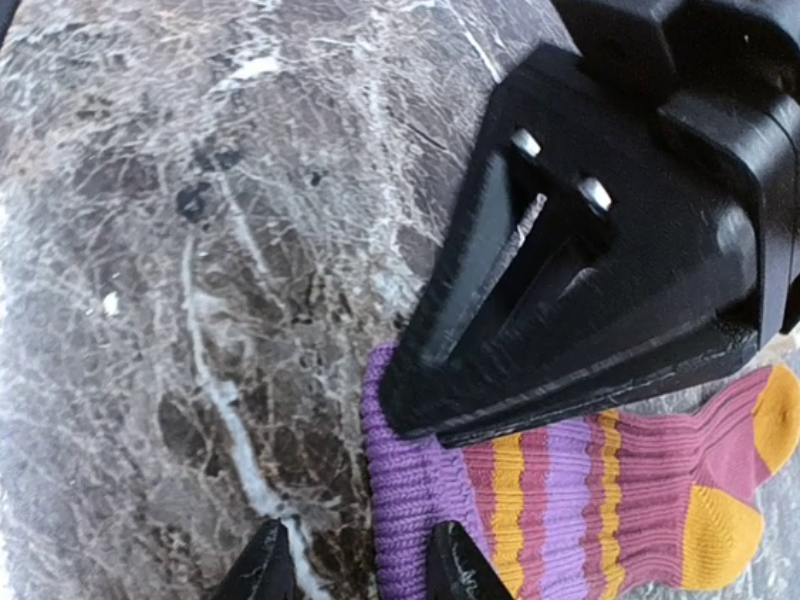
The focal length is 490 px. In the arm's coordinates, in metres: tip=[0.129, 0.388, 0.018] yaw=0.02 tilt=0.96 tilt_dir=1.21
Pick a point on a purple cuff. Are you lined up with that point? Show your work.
Purple cuff: at (421, 482)
Where the gripper would land if lowered vertically: (339, 538)
Offset right in the picture ~ 0.015 m
Offset up in the picture ~ 0.014 m
Picture right, in the arm's axes = (cos(yaw), sin(yaw)) = (cos(0.02), sin(0.02)) = (1.000, 0.020)
Picture up, in the arm's axes = (-sin(yaw), cos(yaw)) = (-0.020, 1.000)
Move = offset right * picture right + offset up * picture up = 0.015 * (1.000, 0.020) + 0.014 * (-0.020, 1.000) = (0.015, 0.014) m
Target = tip + move = (0.129, 0.388) + (0.015, 0.014) = (0.144, 0.402) m
Length of the move = sqrt(0.015**2 + 0.014**2) = 0.021 m
Lined up (within 0.02 m)? 0.021 >= 0.02, so no
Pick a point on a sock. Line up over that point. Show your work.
Sock: at (604, 504)
Where the gripper would land if lowered vertically: (339, 538)
Offset right in the picture ~ 0.092 m
Offset up in the picture ~ 0.002 m
Picture right, in the arm's axes = (cos(yaw), sin(yaw)) = (cos(0.02), sin(0.02)) = (1.000, 0.020)
Picture up, in the arm's axes = (-sin(yaw), cos(yaw)) = (-0.020, 1.000)
Move = offset right * picture right + offset up * picture up = 0.092 * (1.000, 0.020) + 0.002 * (-0.020, 1.000) = (0.092, 0.004) m
Target = tip + move = (0.129, 0.388) + (0.092, 0.004) = (0.221, 0.392) m
Length of the move = sqrt(0.092**2 + 0.004**2) = 0.092 m
Lined up already (within 0.02 m)? 0.092 >= 0.02, so no
